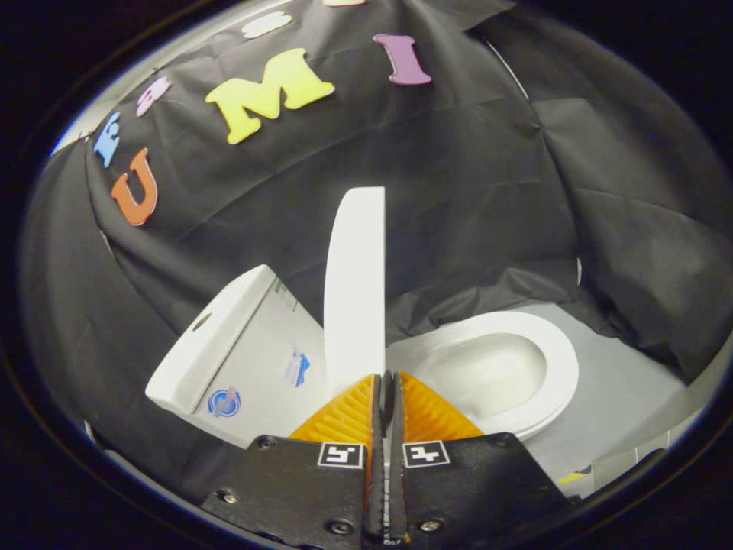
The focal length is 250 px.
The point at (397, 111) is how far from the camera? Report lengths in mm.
665 mm.
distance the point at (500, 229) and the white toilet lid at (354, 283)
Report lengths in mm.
971 mm.
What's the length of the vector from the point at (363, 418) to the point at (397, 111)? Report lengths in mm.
931 mm.
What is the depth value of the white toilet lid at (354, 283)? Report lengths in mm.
152 mm.
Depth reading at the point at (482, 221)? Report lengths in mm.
915 mm.
